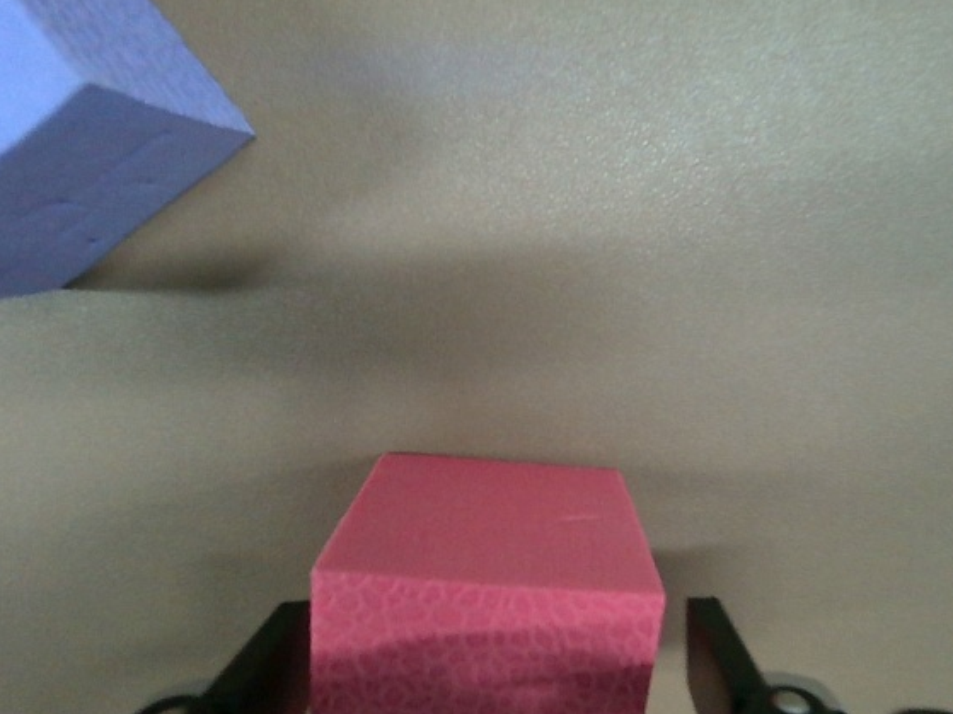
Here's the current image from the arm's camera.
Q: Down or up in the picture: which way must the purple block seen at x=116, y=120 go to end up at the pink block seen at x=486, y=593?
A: down
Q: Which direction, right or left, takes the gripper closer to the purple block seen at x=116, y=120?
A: left
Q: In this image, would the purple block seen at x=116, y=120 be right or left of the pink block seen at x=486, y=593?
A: left
